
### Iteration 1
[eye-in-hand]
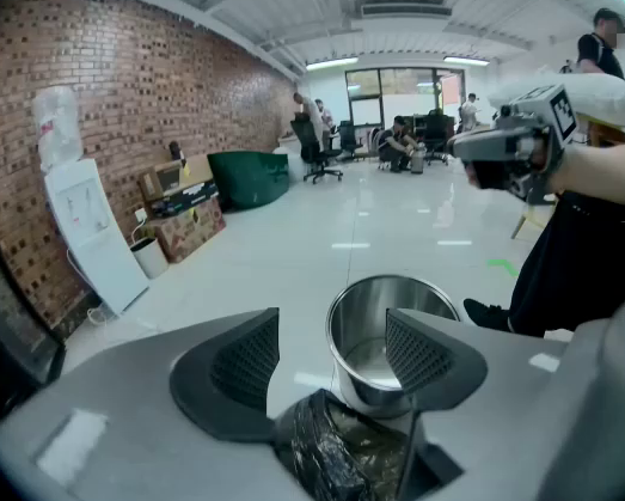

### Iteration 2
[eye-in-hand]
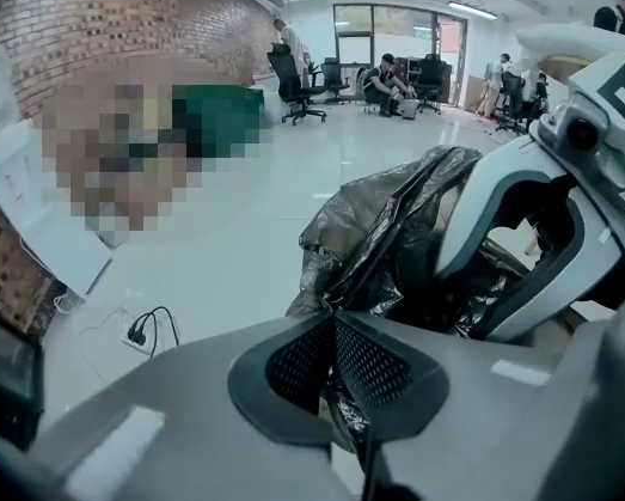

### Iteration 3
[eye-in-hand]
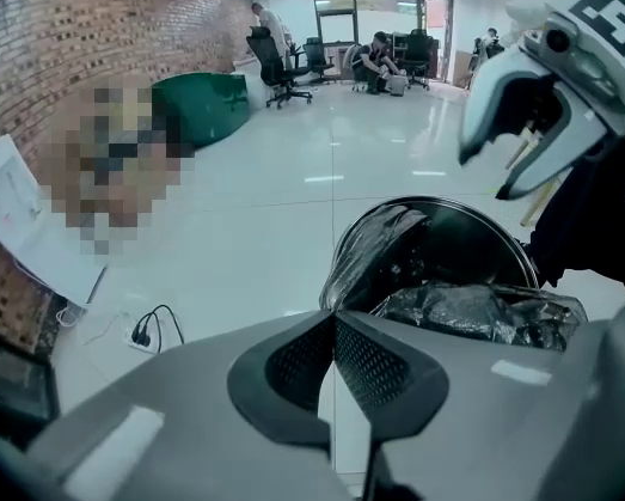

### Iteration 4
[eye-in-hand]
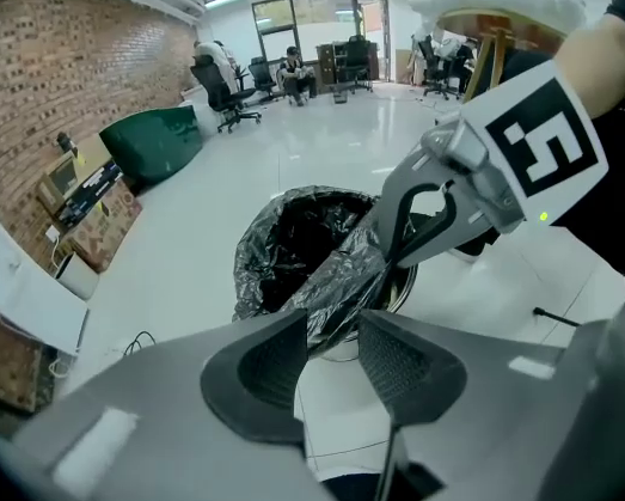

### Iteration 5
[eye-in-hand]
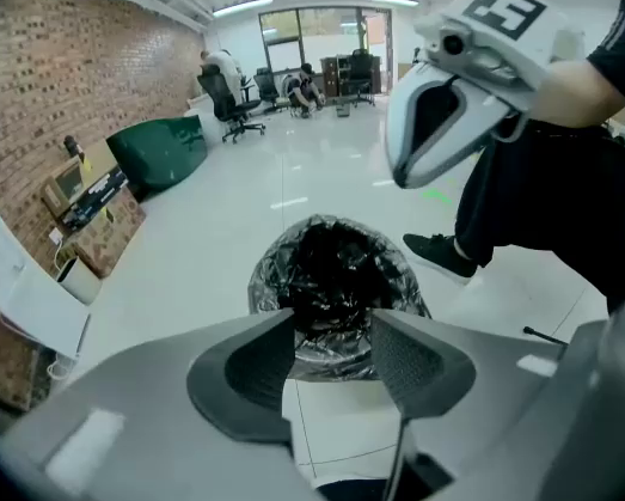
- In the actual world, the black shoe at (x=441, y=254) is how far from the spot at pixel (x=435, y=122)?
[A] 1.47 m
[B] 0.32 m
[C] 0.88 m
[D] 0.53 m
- [D] 0.53 m
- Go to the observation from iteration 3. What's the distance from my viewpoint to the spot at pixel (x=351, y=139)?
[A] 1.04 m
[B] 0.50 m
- [A] 1.04 m
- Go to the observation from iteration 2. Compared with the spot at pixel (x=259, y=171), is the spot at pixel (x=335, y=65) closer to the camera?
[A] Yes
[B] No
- [B] No
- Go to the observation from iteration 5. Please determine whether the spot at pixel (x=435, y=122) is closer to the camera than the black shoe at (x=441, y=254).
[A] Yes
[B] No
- [A] Yes
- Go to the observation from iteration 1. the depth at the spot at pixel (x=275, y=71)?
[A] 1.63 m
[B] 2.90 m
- [B] 2.90 m
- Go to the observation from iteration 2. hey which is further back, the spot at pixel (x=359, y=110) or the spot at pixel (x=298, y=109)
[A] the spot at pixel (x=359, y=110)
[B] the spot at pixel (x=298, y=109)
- [A] the spot at pixel (x=359, y=110)
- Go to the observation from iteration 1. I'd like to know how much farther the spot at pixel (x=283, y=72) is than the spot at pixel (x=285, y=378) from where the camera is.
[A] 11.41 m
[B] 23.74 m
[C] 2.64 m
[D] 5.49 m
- [C] 2.64 m
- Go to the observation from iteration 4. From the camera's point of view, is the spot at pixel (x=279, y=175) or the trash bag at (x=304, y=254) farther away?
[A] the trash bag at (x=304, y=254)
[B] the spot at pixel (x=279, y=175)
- [B] the spot at pixel (x=279, y=175)
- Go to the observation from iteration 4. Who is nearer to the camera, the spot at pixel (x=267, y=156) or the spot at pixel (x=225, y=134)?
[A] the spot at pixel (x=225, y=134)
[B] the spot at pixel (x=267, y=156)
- [B] the spot at pixel (x=267, y=156)
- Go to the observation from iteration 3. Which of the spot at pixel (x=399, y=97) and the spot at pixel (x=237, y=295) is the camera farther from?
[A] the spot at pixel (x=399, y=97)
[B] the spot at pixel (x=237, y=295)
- [A] the spot at pixel (x=399, y=97)
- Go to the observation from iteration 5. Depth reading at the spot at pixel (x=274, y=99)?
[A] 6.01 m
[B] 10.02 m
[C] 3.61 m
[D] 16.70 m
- [C] 3.61 m
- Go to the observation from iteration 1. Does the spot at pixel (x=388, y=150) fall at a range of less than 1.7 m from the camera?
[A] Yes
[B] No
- [B] No
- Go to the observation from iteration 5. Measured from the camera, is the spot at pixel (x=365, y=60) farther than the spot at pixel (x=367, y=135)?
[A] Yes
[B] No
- [A] Yes
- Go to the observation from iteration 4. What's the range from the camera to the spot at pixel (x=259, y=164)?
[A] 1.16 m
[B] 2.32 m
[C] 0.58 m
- [A] 1.16 m
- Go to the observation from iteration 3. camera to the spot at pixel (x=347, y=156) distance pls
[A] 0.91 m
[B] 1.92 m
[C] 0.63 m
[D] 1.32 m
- [A] 0.91 m
